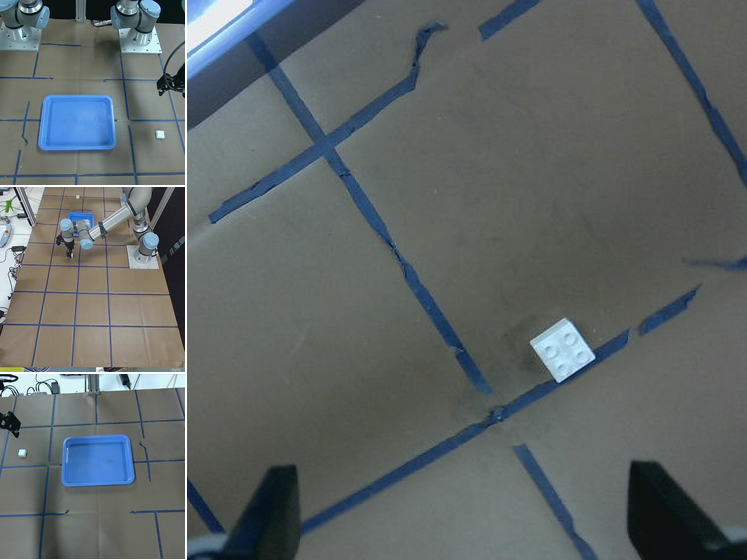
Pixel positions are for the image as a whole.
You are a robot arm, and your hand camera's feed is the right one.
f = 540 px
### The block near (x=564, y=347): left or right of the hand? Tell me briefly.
Right for the block near (x=564, y=347).

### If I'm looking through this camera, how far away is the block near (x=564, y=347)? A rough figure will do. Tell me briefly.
Estimated at 38 cm.

